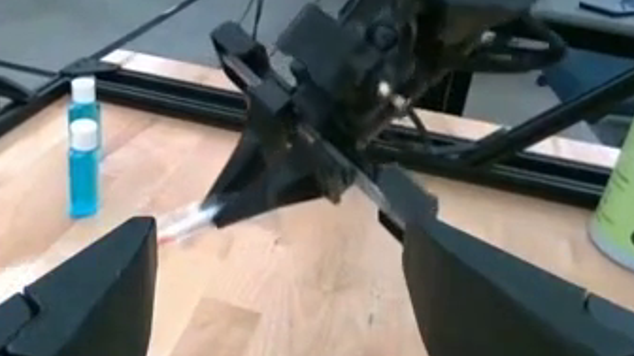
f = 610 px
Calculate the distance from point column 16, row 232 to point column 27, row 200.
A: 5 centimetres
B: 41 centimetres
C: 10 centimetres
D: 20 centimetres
A: 5 centimetres
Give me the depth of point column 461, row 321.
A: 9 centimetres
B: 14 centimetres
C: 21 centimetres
A: 9 centimetres
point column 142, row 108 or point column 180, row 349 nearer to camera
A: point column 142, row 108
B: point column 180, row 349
B: point column 180, row 349
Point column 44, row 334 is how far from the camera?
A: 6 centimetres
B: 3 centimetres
A: 6 centimetres
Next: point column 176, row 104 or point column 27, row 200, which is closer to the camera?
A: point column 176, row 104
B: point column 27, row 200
B: point column 27, row 200
